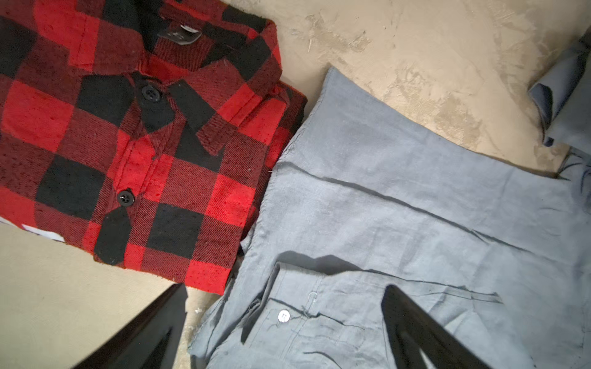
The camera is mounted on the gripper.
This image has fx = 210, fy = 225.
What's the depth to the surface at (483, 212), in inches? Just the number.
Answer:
10.7
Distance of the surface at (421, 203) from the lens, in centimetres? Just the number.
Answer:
25.7
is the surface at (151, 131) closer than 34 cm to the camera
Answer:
yes
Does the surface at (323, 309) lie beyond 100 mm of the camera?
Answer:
yes
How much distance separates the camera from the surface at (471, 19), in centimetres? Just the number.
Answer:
24.6
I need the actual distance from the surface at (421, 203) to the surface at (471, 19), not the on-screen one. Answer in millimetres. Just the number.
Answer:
213
